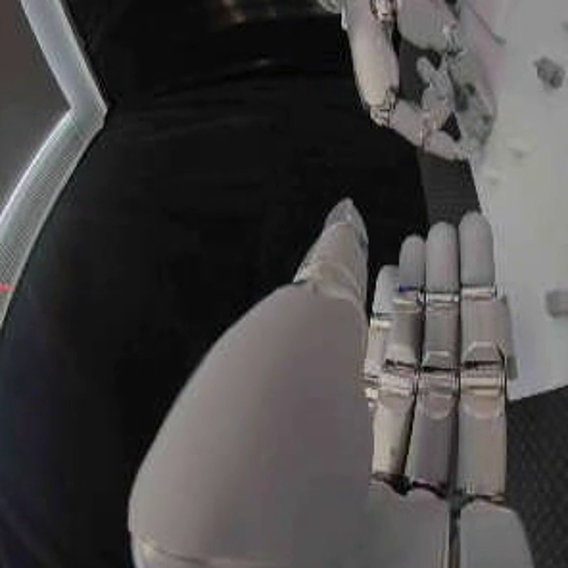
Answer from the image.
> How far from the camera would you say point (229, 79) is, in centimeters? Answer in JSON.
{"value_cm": 170.5}
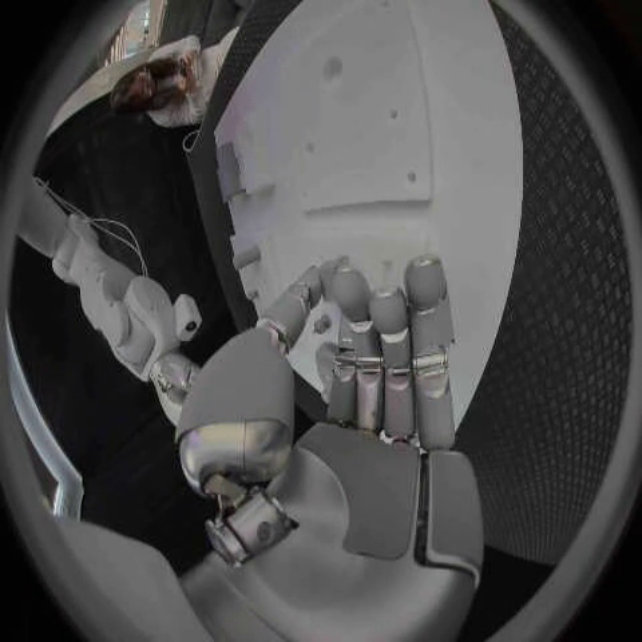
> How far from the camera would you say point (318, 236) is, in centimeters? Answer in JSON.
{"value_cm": 15.2}
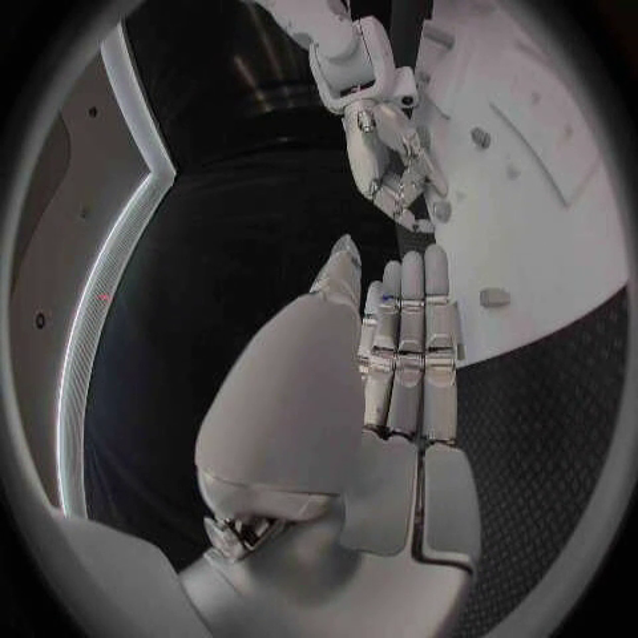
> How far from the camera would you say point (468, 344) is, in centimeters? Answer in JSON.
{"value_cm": 16.2}
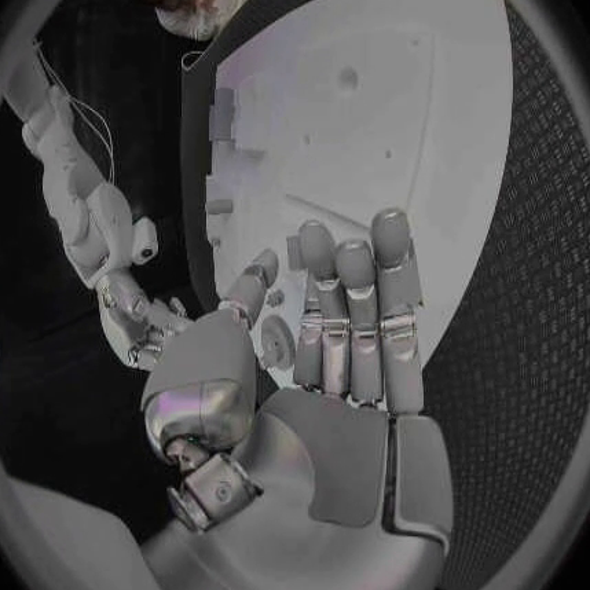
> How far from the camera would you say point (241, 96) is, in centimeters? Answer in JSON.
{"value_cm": 16.1}
